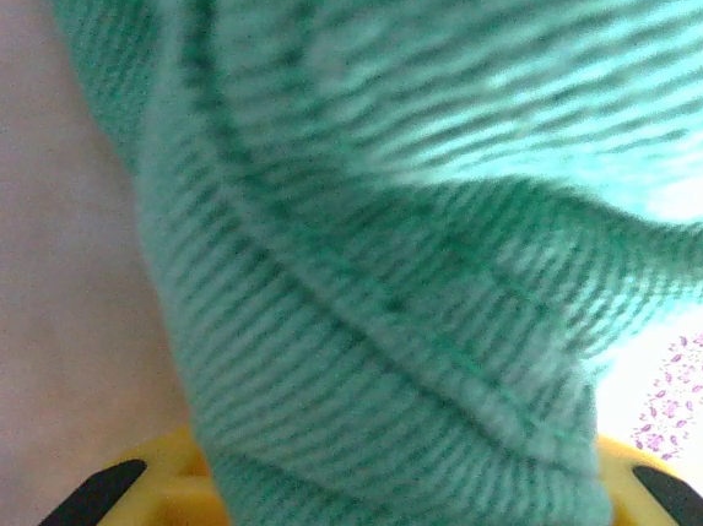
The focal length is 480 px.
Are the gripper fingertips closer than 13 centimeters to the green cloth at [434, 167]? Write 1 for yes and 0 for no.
1
